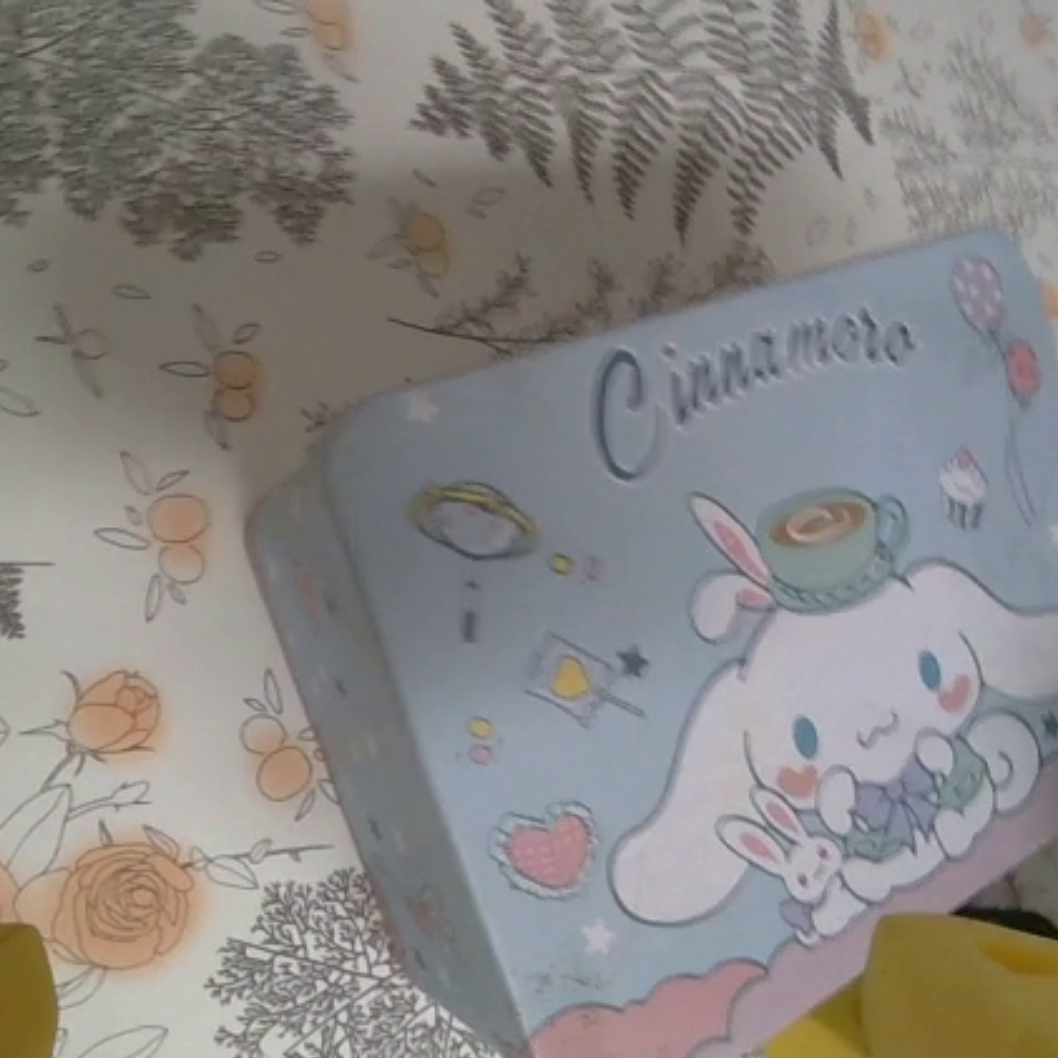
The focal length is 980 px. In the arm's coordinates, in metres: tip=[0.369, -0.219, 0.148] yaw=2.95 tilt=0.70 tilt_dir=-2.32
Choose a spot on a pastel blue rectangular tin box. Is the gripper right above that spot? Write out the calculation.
Pastel blue rectangular tin box: at (712, 682)
Going straight down, the gripper lands at: (217, 835)
Gap right in the picture ≈ 0.073 m
Gap up in the picture ≈ 0.029 m
Picture right, in the arm's axes = (cos(yaw), sin(yaw)) = (cos(2.95), sin(2.95)) = (-0.982, 0.190)
Picture up, in the arm's axes = (-sin(yaw), cos(yaw)) = (-0.190, -0.982)
Move = gap right × picture right + gap up × picture up = 0.073 × (-0.982, 0.190) + 0.029 × (-0.190, -0.982) = (-0.077, -0.015) m
New position = tip + move = (0.369, -0.219) + (-0.077, -0.015) = (0.292, -0.234) m
Length of the move = √((-0.077)² + (-0.015)²) = 0.078 m
Lined up (within 0.02 m)? 0.078 ≥ 0.02, so no
